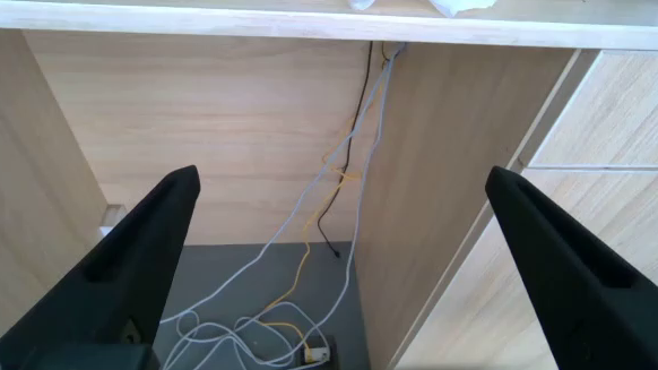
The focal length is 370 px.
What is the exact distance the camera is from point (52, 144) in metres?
0.766

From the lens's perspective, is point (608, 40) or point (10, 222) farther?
point (10, 222)

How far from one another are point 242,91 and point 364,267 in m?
0.564

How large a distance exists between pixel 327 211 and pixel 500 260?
0.634 meters

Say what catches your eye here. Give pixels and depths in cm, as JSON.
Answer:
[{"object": "countertop", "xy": [295, 23], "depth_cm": 27.2}]

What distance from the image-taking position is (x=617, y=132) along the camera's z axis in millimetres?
406

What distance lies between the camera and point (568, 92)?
0.353m

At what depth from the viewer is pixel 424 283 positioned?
0.631 m

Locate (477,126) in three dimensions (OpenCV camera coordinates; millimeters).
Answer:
(181, -72, 472)

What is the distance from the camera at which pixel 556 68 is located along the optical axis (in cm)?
34.9

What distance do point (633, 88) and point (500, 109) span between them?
114mm

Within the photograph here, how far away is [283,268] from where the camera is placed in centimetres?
112.5

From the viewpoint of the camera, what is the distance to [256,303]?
41.60 inches

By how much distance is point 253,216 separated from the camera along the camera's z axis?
43.16 inches

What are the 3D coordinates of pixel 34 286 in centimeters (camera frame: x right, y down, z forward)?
(-58.4, 20.1, 71.6)

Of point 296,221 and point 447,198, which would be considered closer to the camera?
point 447,198

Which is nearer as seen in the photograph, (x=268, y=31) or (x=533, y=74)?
(x=268, y=31)

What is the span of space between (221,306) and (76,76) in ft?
2.202
